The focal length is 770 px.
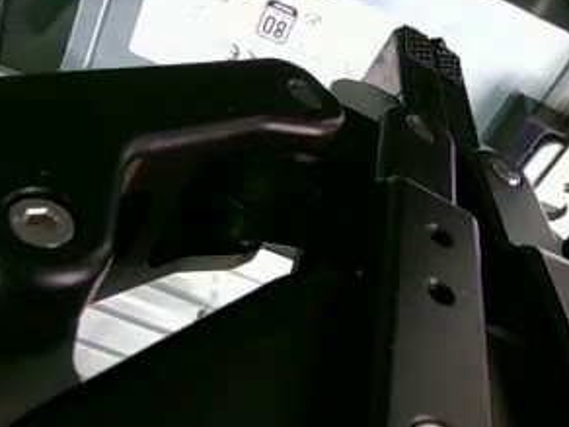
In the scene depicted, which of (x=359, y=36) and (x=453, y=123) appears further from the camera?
(x=359, y=36)

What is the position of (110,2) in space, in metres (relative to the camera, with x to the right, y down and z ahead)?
(-0.048, -0.058, 0.212)

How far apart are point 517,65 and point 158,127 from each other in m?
0.139

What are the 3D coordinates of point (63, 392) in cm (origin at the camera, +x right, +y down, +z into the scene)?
(-1.8, 1.5, 6.9)

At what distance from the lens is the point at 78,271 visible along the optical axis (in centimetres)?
7.4

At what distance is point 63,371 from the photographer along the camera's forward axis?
7.6 centimetres

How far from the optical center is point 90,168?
0.084m

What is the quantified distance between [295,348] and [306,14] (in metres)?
0.141

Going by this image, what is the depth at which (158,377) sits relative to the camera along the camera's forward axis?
0.073m

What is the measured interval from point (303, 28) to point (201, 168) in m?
0.117

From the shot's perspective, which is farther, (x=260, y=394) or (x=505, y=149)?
(x=505, y=149)

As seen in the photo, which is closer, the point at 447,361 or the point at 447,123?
the point at 447,361

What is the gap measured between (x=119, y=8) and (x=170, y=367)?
0.159m

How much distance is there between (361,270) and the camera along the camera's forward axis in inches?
3.74

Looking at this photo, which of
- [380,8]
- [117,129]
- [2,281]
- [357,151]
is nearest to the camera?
[2,281]

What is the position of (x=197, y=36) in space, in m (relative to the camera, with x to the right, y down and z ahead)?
(-0.024, -0.050, 0.214)

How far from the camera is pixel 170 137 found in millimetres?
95

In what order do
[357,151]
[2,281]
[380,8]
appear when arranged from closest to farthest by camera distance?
[2,281] → [357,151] → [380,8]

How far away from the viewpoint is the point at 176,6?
209 millimetres

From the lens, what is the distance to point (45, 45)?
0.259 meters

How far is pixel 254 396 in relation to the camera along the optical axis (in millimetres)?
75

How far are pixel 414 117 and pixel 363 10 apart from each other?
0.090 meters
